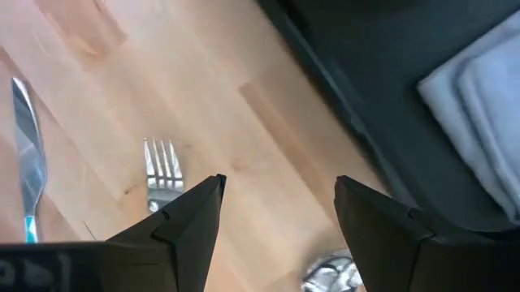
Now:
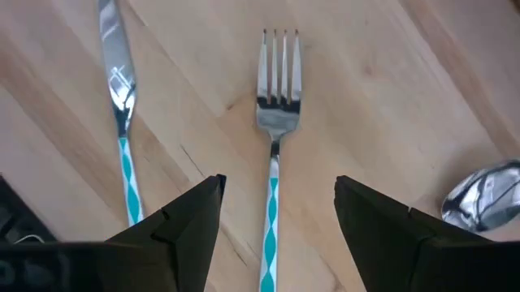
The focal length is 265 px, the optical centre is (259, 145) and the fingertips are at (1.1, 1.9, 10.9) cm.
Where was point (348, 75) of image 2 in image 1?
[221, 169]
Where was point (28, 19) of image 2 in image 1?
out of view
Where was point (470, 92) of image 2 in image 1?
[315, 188]
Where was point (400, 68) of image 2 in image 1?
[261, 166]
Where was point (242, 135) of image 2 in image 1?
[136, 216]
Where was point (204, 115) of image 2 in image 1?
[105, 198]
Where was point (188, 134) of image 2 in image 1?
[90, 213]
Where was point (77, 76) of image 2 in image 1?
out of view
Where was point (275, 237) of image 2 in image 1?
out of view
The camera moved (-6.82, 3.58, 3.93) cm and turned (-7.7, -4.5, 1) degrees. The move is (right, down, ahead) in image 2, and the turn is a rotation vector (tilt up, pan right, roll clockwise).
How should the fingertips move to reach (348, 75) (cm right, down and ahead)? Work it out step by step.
In image 1: (221, 169)
Lens distortion: small
Corrected for the turn = (221, 169) rotated by (7.7, 4.5, -1) degrees = (242, 134)
Parallax in x = 242 - 348 = -106 px
Pixels from centre = 242 - 259 = -17 px
Depth = (focal length * move right - pixels from centre * move ahead) / parallax = (265 * (-6.82) - (-17) * 3.93) / (-106) = (-1807.3 - (-66.81)) / (-106) = -1740.49 / (-106) = 16.4 cm
Right of the camera = (x - centre x) * depth / focal length = (348 - 259) * 16.4 / 265 = 5.5 cm
Down from the camera = (y - centre y) * depth / focal length = (75 - 145) * 16.4 / 265 = -4.3 cm
Offset = (right, down, depth) - fingertips = (5.5, -4.3, 16.4) - (1.1, 1.9, 10.9) = (4.4, -6.2, 5.5) cm
Would the fingertips close on that exact spot? no
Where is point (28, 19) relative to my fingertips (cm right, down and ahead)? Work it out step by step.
In image 1: out of view, so can't triangulate
Estimated depth ≈ 18.9 cm
Right of the camera ≈ -16.6 cm
Down from the camera ≈ -9.2 cm
Offset = (right, down, depth) - fingertips = (-16.6, -9.2, 18.9) - (1.1, 1.9, 10.9) = (-17.7, -11.1, 8.0) cm
Would the fingertips close on that exact spot? no
